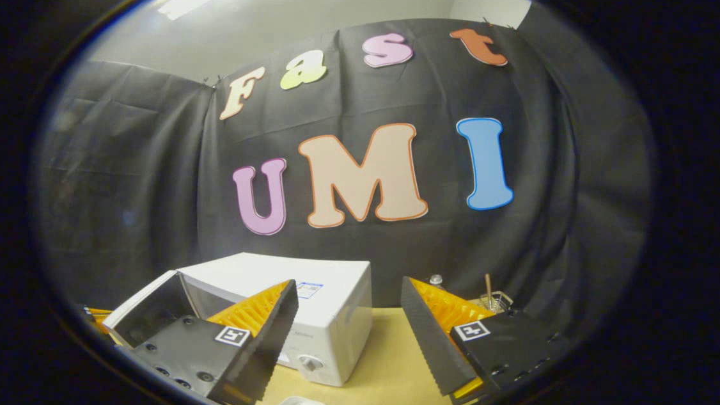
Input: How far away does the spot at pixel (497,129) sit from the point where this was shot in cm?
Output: ~48.0 cm
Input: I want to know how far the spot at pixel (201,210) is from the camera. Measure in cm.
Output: ~78.8 cm
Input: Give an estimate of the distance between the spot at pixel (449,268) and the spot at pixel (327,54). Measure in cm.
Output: ~98.1 cm
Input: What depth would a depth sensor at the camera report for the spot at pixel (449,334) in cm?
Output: ~7.2 cm
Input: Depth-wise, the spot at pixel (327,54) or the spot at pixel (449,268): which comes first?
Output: The spot at pixel (449,268)
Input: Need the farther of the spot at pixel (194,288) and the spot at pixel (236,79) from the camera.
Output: The spot at pixel (236,79)
